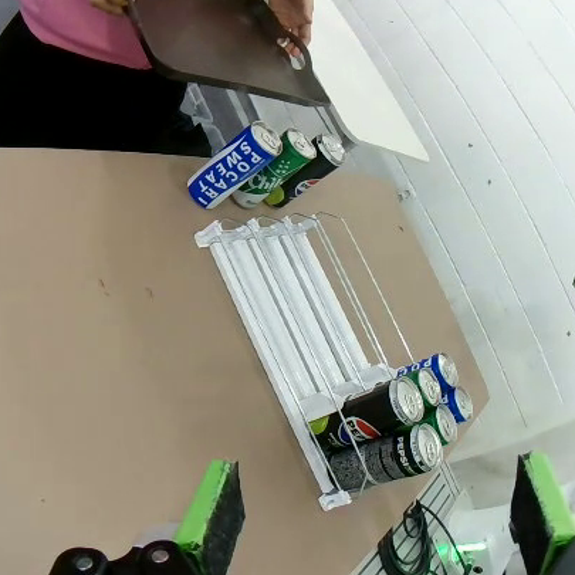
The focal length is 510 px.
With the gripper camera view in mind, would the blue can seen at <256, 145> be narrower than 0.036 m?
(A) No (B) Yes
(A) No
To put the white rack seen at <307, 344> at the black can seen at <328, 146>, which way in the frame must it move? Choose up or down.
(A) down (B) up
(B) up
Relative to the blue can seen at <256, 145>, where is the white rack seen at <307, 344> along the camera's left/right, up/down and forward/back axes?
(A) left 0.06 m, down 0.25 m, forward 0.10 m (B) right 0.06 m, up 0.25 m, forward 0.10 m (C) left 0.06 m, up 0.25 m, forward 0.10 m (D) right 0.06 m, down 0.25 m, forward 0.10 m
(D) right 0.06 m, down 0.25 m, forward 0.10 m
